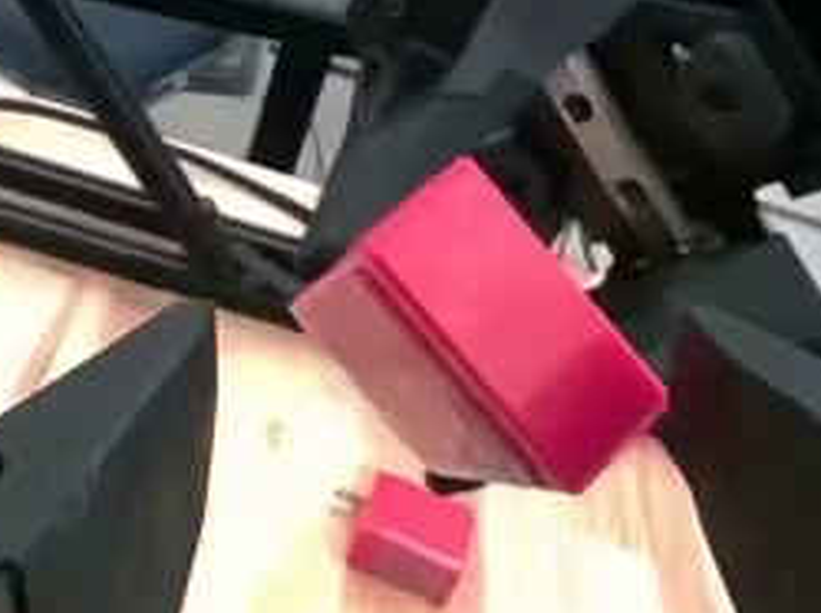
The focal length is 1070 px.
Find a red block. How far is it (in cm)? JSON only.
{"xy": [489, 360], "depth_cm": 11.3}
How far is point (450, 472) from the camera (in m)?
0.135
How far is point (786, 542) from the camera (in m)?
0.083
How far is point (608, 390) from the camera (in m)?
0.112
